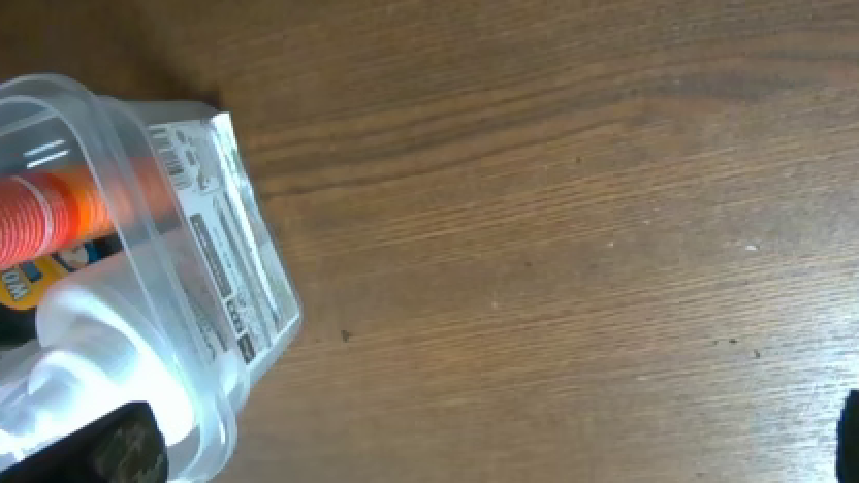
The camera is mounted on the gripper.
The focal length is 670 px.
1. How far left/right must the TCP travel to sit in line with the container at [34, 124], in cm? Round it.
14 to the left
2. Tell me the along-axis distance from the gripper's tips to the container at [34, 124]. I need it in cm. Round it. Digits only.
13
